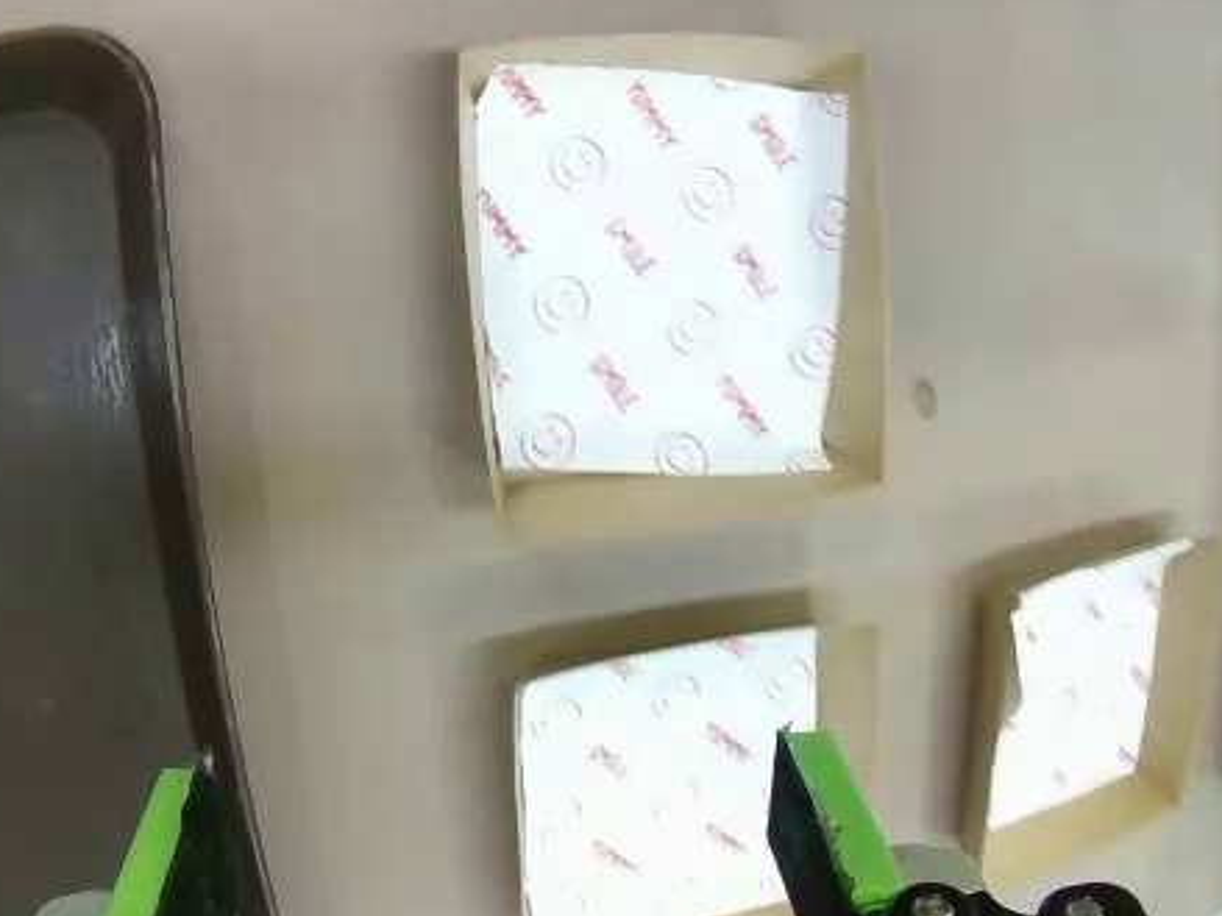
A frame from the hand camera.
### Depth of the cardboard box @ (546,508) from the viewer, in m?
about 0.324 m

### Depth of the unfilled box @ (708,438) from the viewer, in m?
about 0.336 m

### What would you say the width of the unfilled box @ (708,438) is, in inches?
about 5.3 in

